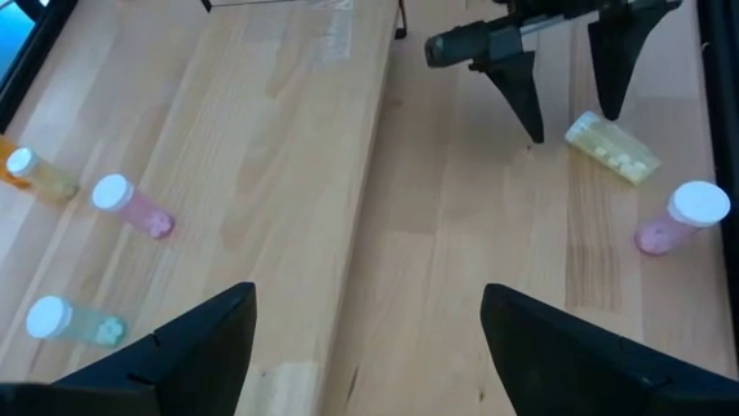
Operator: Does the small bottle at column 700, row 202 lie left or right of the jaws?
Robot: right
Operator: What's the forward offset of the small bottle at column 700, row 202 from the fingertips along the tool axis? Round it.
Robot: 5 inches
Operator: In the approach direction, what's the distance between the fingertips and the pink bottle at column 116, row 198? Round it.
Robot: 7 inches
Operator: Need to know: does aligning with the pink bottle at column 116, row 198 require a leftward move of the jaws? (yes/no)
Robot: yes
